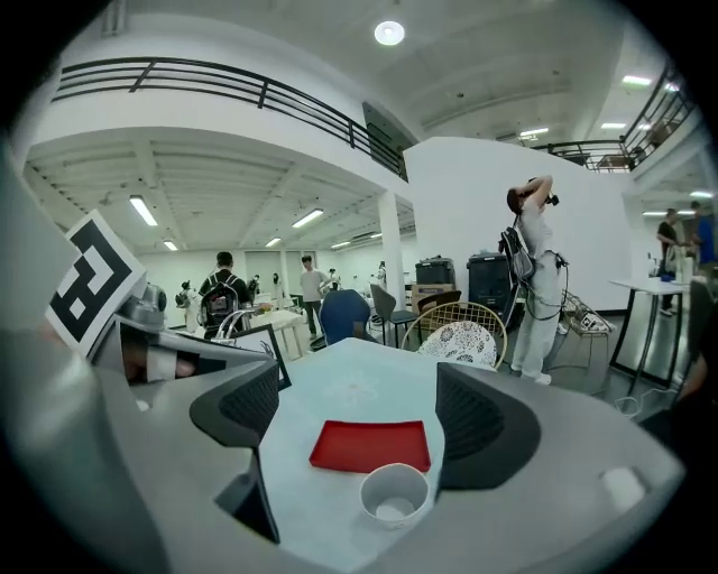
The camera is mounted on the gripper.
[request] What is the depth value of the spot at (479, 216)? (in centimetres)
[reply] Depth: 228.2cm.
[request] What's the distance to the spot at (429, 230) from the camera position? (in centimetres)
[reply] Estimated at 294.3cm.
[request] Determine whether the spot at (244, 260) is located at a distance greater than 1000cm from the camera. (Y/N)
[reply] N
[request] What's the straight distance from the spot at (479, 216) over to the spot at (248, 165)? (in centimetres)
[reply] Roughly 350.7cm in a straight line.
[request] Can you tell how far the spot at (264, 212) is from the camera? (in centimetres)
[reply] Approximately 297.7cm.
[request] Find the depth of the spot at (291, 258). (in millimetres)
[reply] The camera is 5077mm from the spot at (291, 258).
